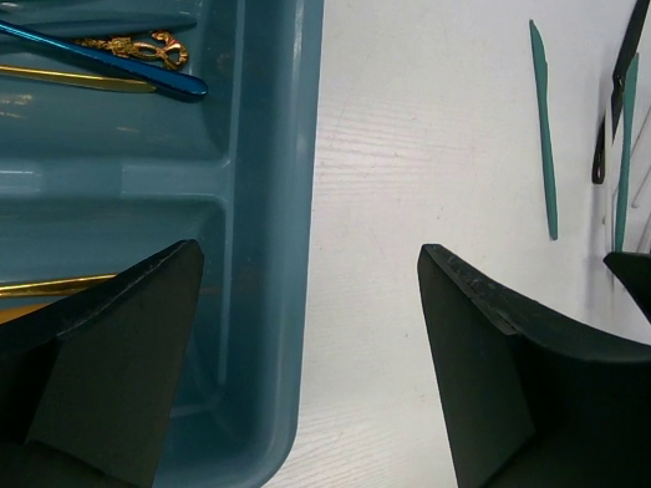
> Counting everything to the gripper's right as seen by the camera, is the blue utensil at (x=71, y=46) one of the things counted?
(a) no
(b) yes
a
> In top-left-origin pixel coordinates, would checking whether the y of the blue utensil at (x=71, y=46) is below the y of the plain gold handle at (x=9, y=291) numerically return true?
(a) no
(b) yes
b
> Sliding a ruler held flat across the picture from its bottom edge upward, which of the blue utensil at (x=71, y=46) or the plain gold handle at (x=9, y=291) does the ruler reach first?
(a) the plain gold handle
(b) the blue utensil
a
